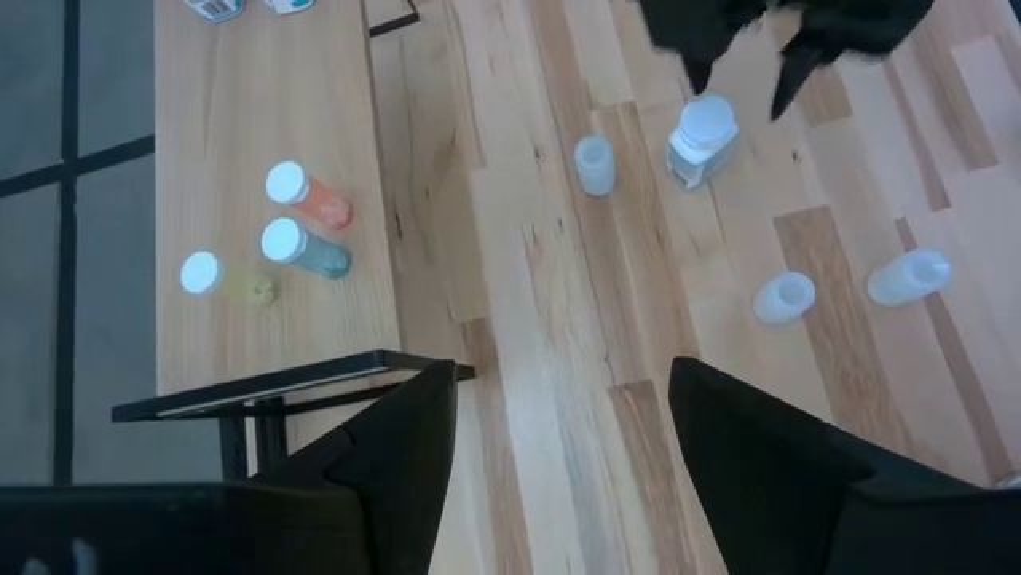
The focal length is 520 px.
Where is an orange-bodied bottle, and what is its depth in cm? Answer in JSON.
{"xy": [295, 190], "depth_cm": 31.6}
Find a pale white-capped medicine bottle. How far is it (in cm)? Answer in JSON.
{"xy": [292, 246], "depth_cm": 30.9}
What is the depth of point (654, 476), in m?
0.431
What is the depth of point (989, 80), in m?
0.432
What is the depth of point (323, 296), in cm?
36.5
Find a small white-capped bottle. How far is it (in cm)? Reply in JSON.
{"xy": [704, 136], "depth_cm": 39.3}
